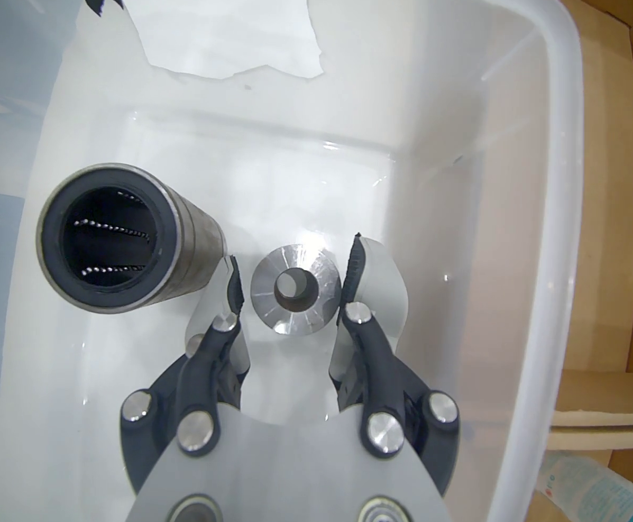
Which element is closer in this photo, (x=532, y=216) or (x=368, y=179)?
(x=532, y=216)

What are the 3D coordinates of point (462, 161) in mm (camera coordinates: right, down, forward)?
(62, -42, 106)

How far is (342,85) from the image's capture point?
0.11 m

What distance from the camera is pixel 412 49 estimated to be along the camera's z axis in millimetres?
91

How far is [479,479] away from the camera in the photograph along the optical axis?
7.3 centimetres

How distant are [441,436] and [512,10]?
0.12 meters

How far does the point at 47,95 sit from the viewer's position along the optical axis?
0.441 feet

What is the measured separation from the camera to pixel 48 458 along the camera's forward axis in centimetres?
13.5

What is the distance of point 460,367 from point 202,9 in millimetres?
252

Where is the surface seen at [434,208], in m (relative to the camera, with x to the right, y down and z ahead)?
(0.058, -0.026, 0.124)

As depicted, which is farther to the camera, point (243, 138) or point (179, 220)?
point (243, 138)

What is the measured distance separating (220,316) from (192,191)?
0.10 m

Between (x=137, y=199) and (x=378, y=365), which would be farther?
(x=137, y=199)

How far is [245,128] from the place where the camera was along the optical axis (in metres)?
0.15

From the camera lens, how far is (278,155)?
6.14 inches

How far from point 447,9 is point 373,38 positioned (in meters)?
0.03

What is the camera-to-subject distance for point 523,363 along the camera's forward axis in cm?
6.8
